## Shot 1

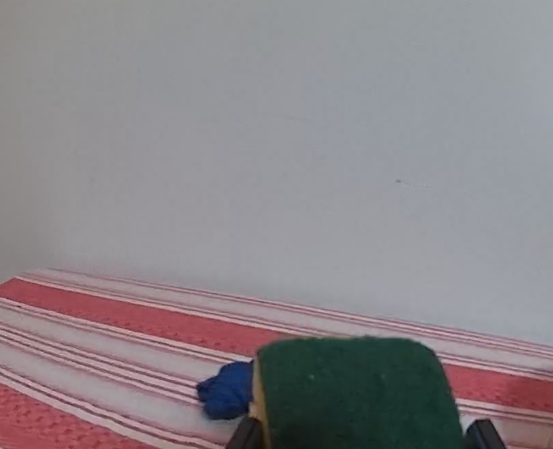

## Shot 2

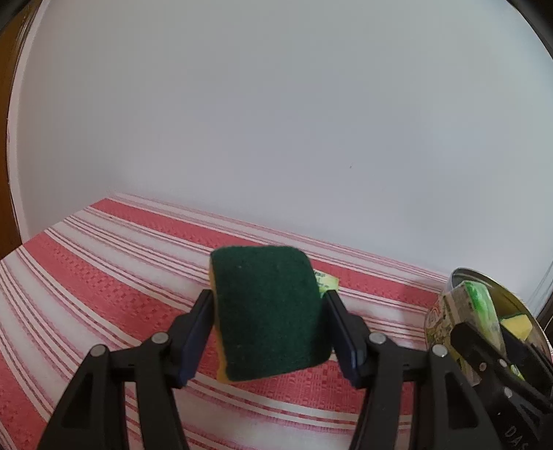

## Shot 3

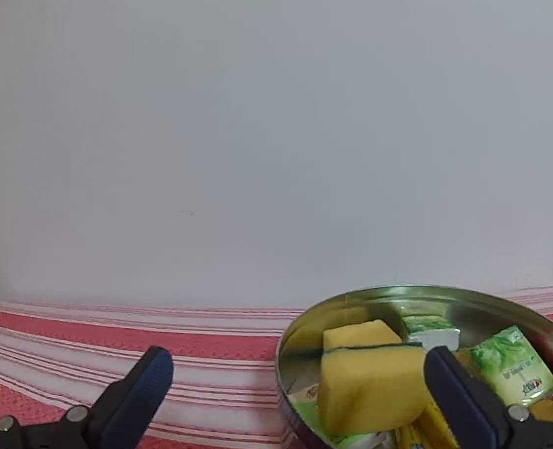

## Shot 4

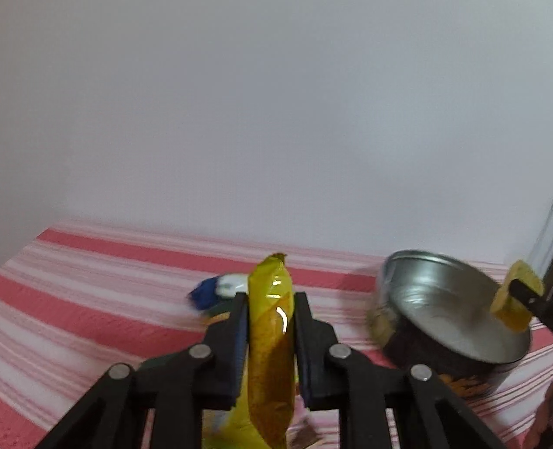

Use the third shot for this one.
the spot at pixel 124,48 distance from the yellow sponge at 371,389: 0.48 m
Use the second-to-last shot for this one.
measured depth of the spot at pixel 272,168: 0.37 m
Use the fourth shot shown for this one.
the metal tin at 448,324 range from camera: 0.35 m
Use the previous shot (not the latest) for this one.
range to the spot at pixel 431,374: 0.09 m
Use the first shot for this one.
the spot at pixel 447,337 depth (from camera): 0.35 m
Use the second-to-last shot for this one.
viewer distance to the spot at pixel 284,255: 0.40 m
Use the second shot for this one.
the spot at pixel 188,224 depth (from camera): 0.35 m
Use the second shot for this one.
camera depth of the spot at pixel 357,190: 0.36 m
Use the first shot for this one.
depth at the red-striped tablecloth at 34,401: 0.23 m
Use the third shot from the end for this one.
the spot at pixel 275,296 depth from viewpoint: 0.09 m
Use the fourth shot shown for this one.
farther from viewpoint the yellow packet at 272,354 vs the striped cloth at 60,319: the striped cloth
